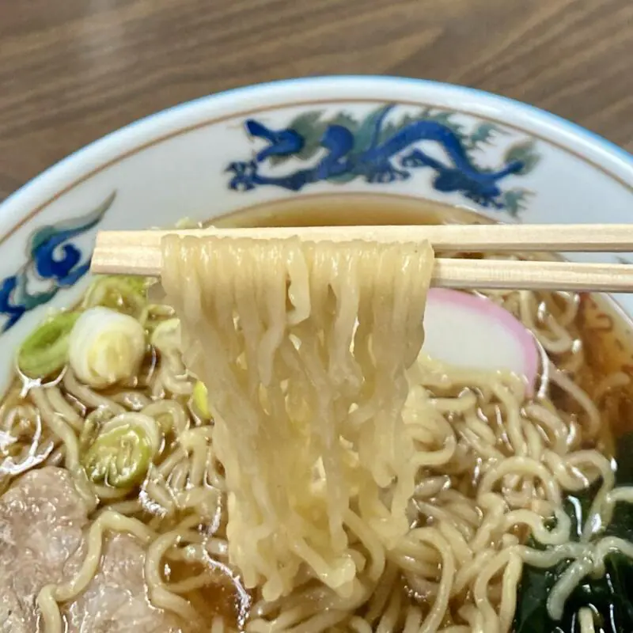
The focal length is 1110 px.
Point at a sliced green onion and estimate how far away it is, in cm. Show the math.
Position in the image: (123, 451)
Opposite edges: (92, 482), (153, 419)
Apparent size = sqrt((153 - 92)^2 + (482 - 419)^2) = 88 px
Real size: about 2.1 cm
Depth = focal length * real size / apparent size = 1110 * 2.1 / 88 = 26.5 cm
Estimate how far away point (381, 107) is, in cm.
28.3
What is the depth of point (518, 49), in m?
0.33
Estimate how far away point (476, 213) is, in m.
0.29
